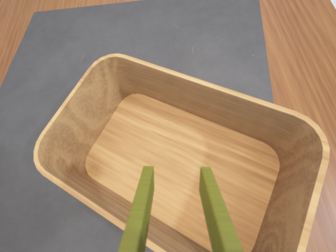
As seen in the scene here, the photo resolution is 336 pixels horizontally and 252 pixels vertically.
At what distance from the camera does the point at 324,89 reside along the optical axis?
21.4 centimetres

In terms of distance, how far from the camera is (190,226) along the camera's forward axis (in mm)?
182

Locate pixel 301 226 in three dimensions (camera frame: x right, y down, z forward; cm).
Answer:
(8.2, 6.2, 11.2)

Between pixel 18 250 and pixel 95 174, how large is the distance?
115 mm

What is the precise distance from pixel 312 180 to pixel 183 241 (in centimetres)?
11.0

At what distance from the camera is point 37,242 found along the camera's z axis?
7.96 inches

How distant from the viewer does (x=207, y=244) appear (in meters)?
0.175

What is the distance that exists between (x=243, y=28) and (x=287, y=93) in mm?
116

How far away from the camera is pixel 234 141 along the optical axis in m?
0.205

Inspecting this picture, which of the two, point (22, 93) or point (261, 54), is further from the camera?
point (22, 93)

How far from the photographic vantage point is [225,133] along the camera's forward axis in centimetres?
20.9

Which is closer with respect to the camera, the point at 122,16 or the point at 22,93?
the point at 22,93

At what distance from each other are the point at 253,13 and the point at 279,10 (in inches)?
1.41

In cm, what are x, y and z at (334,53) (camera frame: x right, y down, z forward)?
(20.8, -9.0, 22.8)

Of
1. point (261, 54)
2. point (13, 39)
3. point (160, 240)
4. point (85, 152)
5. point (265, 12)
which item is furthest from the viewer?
point (13, 39)

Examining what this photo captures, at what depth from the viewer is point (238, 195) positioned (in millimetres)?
185

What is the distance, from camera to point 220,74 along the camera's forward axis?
242mm

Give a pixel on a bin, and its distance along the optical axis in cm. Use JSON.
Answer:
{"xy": [178, 140], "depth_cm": 21.5}
